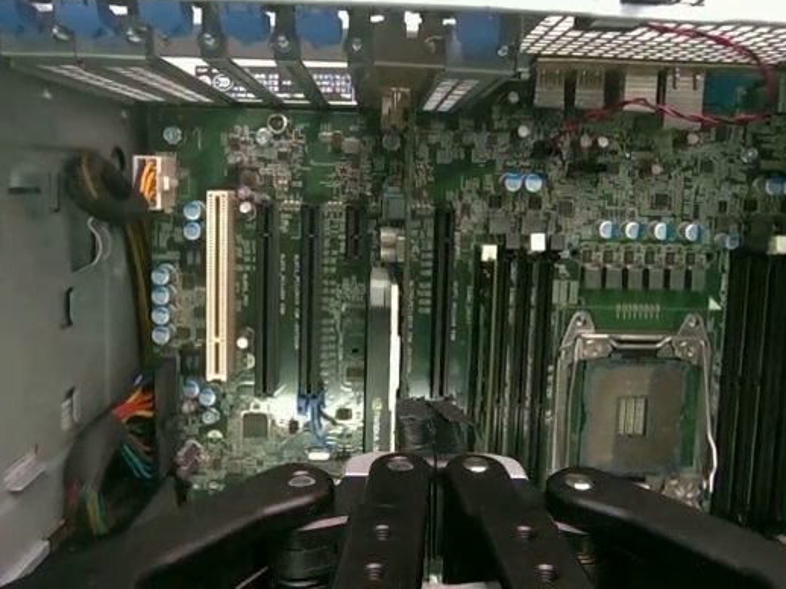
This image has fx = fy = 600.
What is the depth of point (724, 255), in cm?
28.7
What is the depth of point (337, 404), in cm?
28.4
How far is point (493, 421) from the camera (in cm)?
28.7
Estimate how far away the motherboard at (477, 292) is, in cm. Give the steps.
Real size: about 27.2 cm
Edges: (152, 283), (726, 299)
Apparent size = sqrt((726 - 152)^2 + (299 - 283)^2) = 574 px
Distance = focal length * real size / apparent size = 600 * 27.2 / 574 = 28.4 cm
